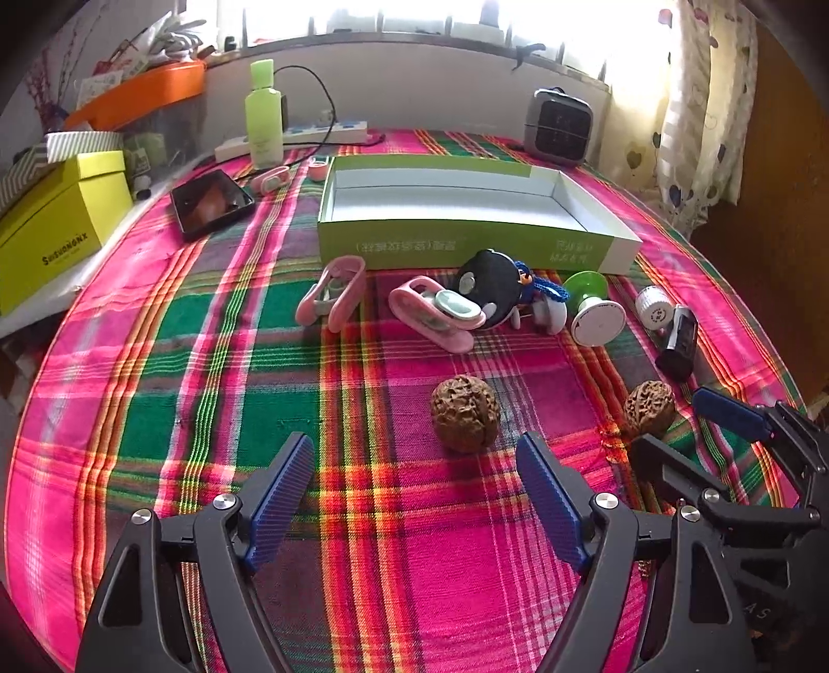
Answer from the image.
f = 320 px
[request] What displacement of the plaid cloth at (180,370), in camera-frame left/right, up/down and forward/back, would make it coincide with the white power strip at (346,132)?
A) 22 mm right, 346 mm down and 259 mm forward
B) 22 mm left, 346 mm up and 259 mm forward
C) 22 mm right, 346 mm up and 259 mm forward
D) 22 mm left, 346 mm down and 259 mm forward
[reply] C)
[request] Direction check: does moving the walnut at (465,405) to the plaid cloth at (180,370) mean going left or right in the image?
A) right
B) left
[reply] B)
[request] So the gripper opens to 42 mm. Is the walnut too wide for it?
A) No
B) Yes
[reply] A)
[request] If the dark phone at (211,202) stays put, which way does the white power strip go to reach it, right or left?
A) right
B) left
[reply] B)
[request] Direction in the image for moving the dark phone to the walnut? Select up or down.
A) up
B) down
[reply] B)
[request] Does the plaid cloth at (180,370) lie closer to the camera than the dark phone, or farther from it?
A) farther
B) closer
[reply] B)
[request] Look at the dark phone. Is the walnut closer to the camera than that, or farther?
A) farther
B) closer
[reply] B)
